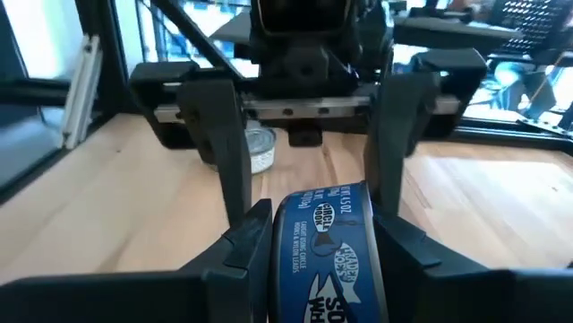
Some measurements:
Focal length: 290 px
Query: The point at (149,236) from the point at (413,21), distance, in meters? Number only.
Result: 0.757
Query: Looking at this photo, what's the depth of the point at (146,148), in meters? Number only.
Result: 0.363
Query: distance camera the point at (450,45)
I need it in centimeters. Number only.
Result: 73.1
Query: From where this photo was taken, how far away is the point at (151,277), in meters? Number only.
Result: 0.035
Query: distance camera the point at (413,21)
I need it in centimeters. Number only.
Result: 71.9
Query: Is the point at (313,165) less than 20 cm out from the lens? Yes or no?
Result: No.
